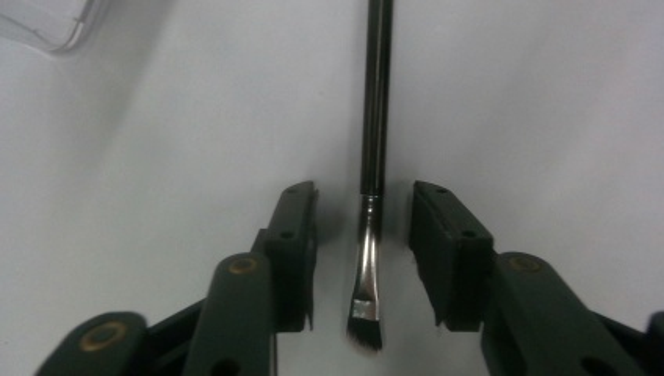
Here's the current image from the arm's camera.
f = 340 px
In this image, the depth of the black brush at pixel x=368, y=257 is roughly 4.3 inches.
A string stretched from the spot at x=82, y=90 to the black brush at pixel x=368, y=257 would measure 4.1 inches.
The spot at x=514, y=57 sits 4.0 inches from the camera.
